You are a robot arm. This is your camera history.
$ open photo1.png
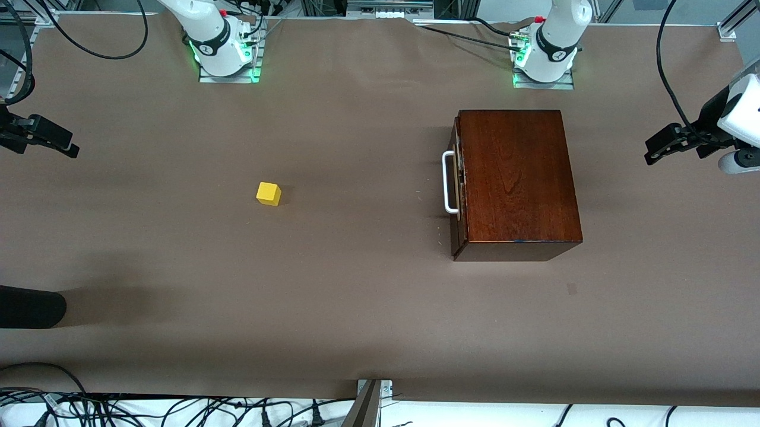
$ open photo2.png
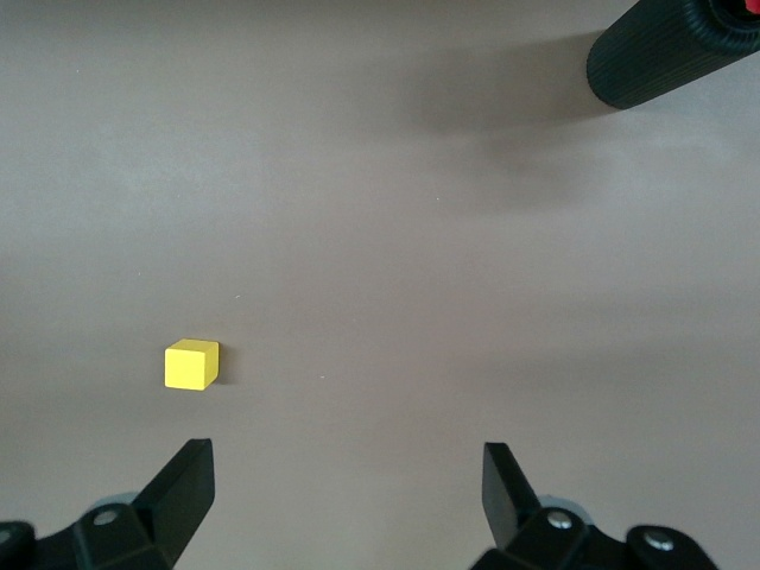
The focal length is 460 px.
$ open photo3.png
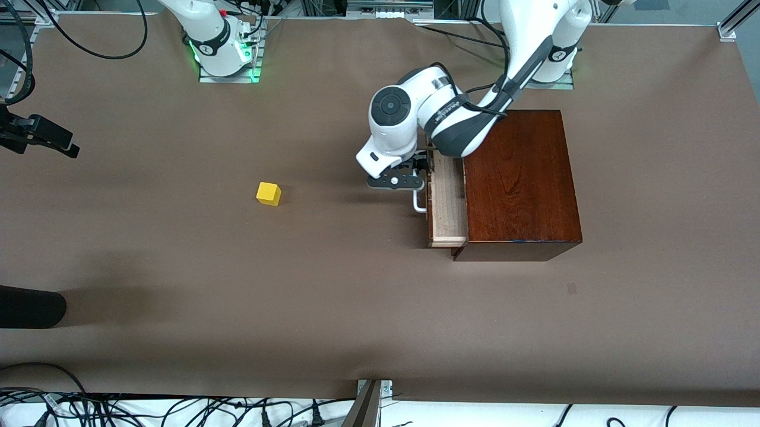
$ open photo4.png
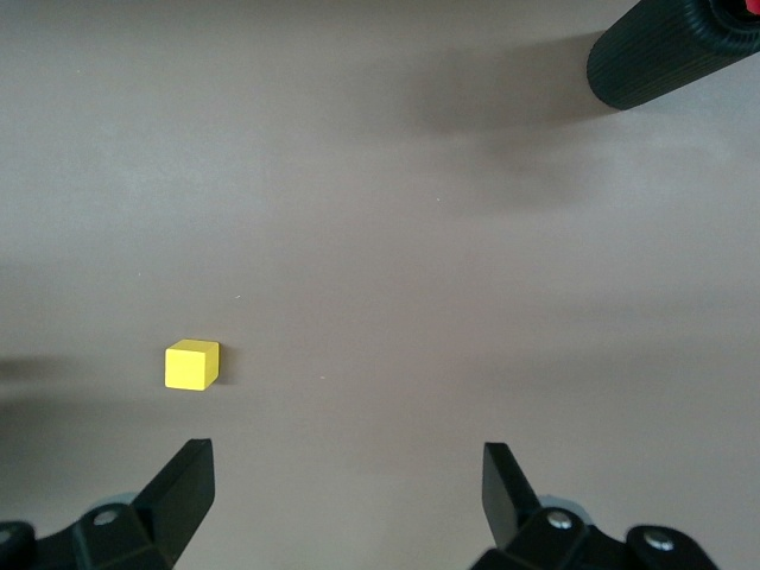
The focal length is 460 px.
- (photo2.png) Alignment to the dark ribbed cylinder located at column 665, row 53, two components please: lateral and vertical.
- right: 26.0 centimetres, up: 23.4 centimetres
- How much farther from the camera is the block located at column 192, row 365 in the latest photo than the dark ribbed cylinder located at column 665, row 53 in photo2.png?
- 15.5 centimetres
